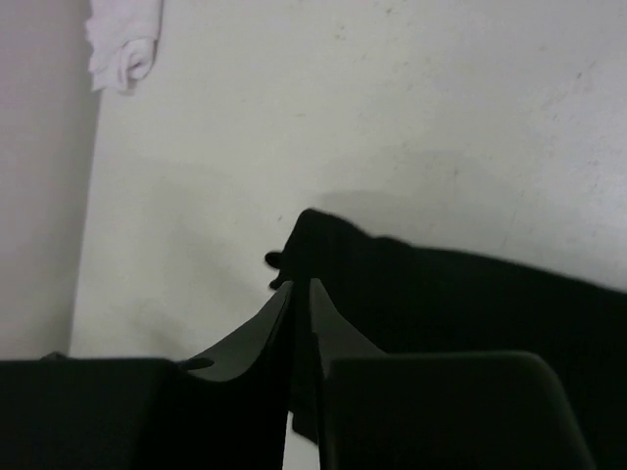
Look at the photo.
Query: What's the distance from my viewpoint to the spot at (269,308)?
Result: 11.4 cm
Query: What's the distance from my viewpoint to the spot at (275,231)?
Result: 32.6 cm
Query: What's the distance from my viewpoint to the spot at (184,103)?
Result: 42.0 cm
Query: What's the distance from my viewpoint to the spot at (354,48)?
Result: 28.6 cm
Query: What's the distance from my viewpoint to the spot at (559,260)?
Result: 20.0 cm
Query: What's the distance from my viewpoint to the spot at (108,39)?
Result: 50.5 cm
